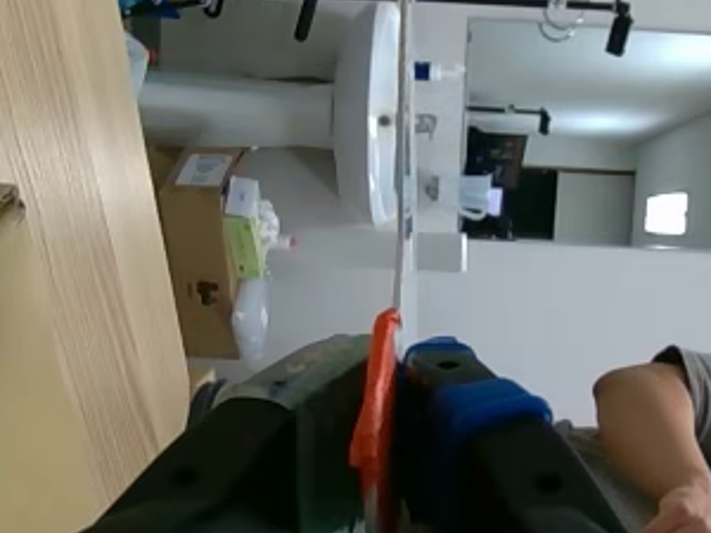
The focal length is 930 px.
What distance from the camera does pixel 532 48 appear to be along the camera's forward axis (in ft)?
7.66

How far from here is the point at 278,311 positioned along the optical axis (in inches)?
92.55

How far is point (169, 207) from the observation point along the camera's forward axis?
2032mm

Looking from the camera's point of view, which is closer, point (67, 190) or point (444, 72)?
point (67, 190)

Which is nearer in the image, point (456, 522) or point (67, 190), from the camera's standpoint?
point (456, 522)

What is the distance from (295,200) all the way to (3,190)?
6.984 ft

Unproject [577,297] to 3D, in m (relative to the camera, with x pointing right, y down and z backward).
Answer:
(0.548, 0.075, -2.255)

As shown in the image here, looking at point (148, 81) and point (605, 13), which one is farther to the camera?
point (148, 81)

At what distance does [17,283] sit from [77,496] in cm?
5.4

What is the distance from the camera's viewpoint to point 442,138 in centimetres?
231.4

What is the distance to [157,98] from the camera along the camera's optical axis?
2.19 meters

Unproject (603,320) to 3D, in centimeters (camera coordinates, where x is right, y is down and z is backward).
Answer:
(61.3, 13.4, -224.7)

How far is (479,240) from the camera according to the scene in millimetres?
2297

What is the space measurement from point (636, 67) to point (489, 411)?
7.704 feet

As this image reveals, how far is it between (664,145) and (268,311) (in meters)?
1.10

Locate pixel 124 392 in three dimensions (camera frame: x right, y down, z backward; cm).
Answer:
(-12.5, 6.9, -52.4)

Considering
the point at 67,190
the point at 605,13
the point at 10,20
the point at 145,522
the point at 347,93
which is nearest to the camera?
the point at 145,522

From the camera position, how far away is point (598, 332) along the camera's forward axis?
2249 millimetres

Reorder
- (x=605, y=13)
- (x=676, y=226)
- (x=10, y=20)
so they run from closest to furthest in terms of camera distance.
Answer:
(x=10, y=20)
(x=605, y=13)
(x=676, y=226)

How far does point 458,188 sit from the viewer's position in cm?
232.1

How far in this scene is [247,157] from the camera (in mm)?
2285

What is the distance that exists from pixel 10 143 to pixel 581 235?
2.12 metres

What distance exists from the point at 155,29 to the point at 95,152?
1.88m
